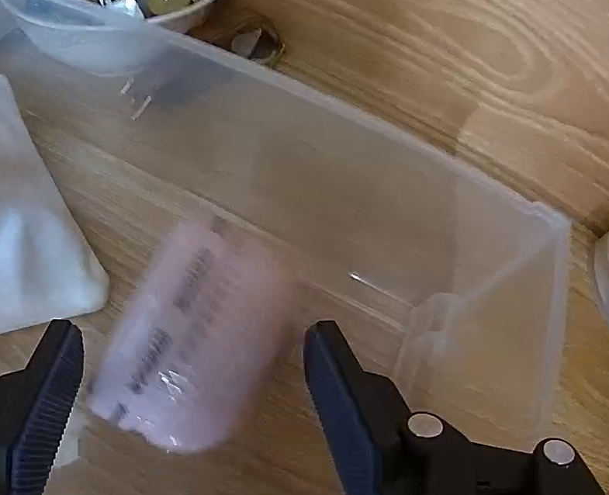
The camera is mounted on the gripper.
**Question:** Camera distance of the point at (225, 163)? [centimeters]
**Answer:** 17.2 cm

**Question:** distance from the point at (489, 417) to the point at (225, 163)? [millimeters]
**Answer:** 124 mm

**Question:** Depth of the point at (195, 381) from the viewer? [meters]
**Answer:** 0.108 m

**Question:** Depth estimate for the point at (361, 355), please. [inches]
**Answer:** 7.1 in

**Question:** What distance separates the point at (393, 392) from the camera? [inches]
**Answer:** 3.7 in

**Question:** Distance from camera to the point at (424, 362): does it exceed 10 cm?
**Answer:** yes

